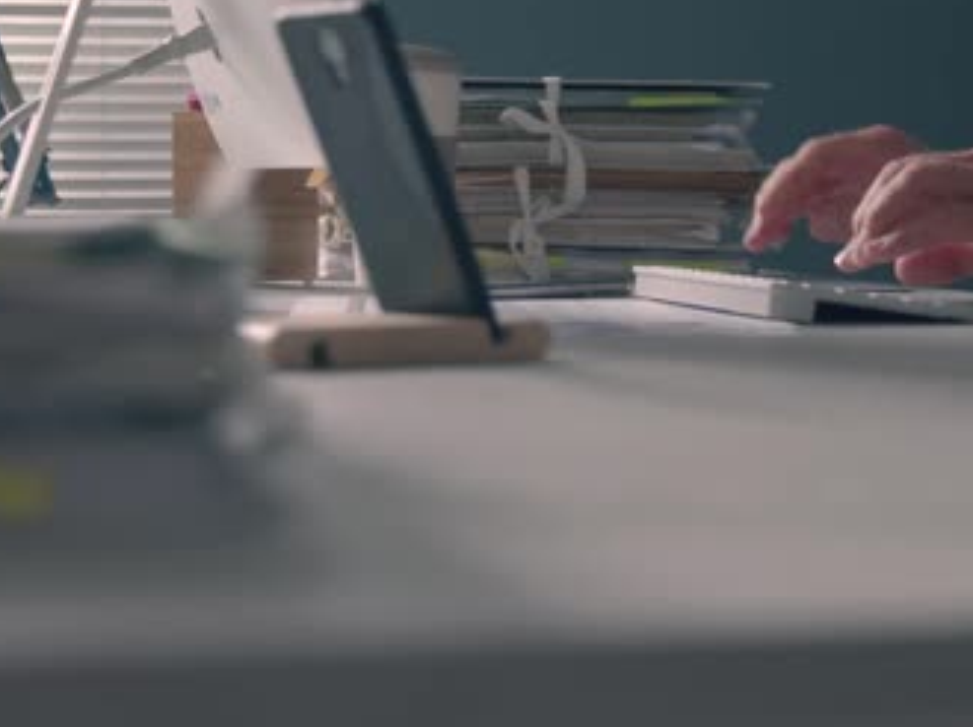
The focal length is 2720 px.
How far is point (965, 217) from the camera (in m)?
1.49
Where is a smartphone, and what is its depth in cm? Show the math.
Position in the image: (385, 161)
Edges: (320, 7), (495, 338)
Size in pixels = √((495 - 320)² + (338 - 7)²) = 374 px
Physical size ≈ 16.0 cm
Distance = focal length · physical size / size in pixels = 2720 · 16.0 / 374 = 116.4 cm
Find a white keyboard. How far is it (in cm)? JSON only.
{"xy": [870, 302], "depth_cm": 142.8}
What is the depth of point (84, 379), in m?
0.85
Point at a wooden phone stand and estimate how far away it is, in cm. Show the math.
Position in the image: (391, 341)
Edges: (246, 335), (548, 344)
Size in pixels = √((548 - 246)² + (344 - 335)²) = 302 px
Physical size ≈ 12.8 cm
Distance = focal length · physical size / size in pixels = 2720 · 12.8 / 302 = 115.3 cm
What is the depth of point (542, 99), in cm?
185.3
